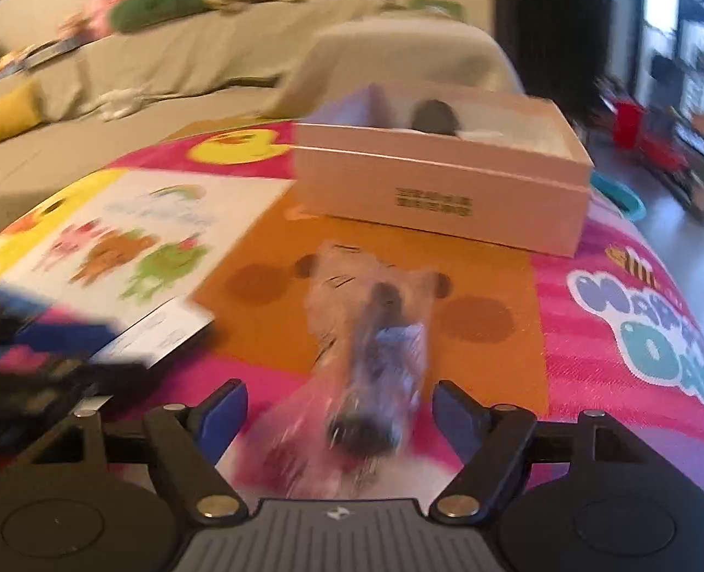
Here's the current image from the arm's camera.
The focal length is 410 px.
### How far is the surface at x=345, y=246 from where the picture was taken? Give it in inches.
I'd say 10.3 in.

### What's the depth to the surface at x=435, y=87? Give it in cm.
About 38.4 cm.

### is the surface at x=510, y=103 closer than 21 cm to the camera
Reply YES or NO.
NO

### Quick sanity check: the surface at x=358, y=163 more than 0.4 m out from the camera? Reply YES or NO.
NO

